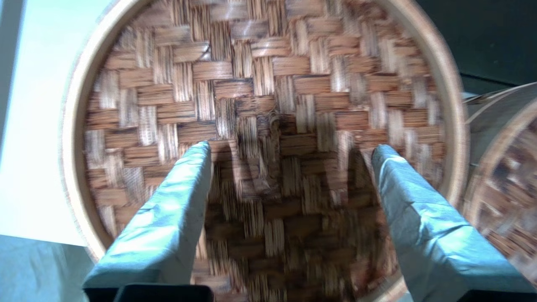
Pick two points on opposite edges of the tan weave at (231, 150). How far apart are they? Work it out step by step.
Physical size ≈ 24.5 cm
Edge pixels: (84, 150), (444, 150)
Apparent size = 444 − 84 = 360 px
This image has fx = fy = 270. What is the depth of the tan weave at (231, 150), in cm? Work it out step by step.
Depth = focal length × physical size ÷ apparent size = 270 × 24.5 ÷ 360 = 18.4 cm
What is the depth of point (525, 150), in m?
0.20
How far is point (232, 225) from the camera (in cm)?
17.7
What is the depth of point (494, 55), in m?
0.31
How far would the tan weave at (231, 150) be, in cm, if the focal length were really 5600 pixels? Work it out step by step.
Depth = focal length × physical size ÷ apparent size = 5600 × 24.5 ÷ 360 = 381.1 cm
